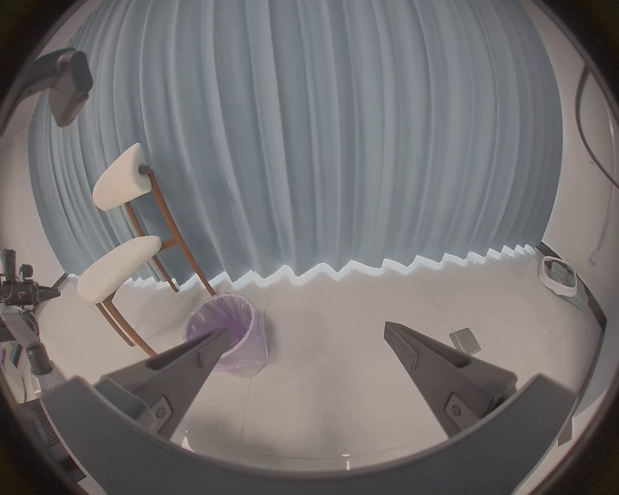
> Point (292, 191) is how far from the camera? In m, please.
0.666 meters
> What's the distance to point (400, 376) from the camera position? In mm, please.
438 millimeters
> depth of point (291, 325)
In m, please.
0.659 meters
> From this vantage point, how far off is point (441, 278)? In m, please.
0.810 meters
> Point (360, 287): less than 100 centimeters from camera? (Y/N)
Y
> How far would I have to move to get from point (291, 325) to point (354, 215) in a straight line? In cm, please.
54.8 centimeters
